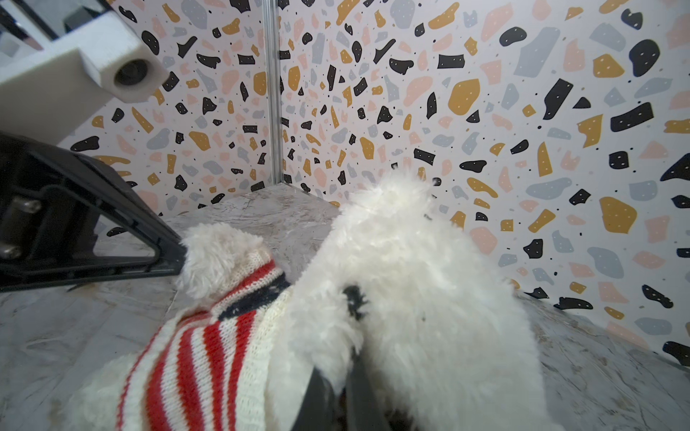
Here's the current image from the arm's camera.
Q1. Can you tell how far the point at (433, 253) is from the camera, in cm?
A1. It's about 9.7 centimetres away.

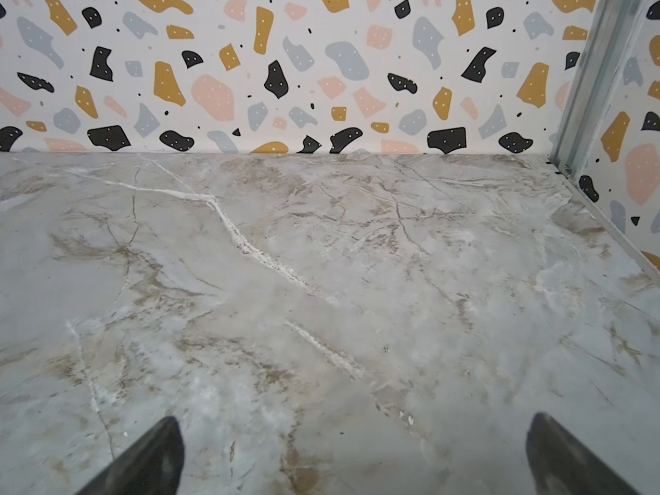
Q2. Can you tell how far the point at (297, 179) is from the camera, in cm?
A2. It's about 42.3 centimetres away.

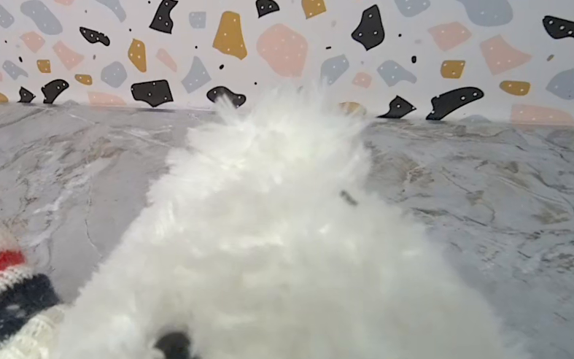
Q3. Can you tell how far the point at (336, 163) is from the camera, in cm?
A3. It's about 12.7 centimetres away.

